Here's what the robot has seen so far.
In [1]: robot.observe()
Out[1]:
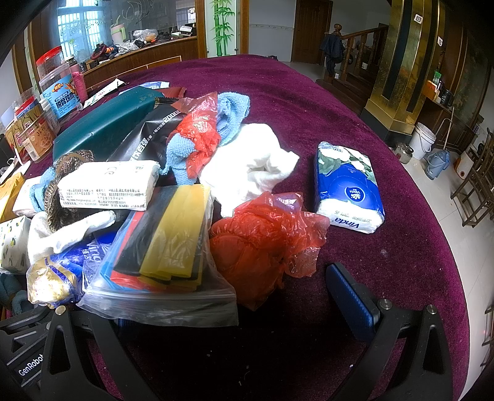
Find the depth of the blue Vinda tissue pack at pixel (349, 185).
around 0.121 metres
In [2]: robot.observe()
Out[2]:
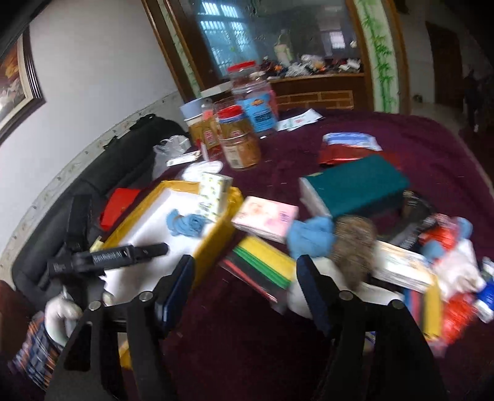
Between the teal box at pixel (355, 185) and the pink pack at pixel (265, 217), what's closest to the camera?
the teal box
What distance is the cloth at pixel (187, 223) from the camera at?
around 0.298 metres
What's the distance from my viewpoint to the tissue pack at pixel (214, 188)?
around 0.298 metres
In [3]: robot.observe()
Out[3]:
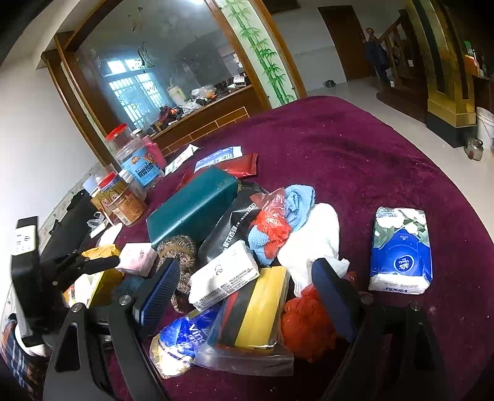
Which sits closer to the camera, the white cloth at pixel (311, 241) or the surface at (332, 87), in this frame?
the white cloth at pixel (311, 241)
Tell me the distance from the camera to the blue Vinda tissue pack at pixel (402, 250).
around 0.107 metres
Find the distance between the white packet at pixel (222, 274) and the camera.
around 0.150 metres
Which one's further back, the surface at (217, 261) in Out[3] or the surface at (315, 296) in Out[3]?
the surface at (217, 261) in Out[3]
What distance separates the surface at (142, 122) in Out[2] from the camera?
around 1.277 metres
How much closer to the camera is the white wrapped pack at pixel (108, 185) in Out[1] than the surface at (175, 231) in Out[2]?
0.226 metres
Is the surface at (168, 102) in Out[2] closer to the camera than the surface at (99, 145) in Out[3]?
no
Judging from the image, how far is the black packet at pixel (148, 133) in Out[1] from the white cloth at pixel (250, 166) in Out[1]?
around 0.090 metres
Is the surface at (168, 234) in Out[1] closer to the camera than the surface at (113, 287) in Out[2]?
yes
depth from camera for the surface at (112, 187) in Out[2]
around 1.045 metres
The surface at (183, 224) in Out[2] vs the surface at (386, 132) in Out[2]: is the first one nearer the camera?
yes
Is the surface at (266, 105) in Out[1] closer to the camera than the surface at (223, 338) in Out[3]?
no
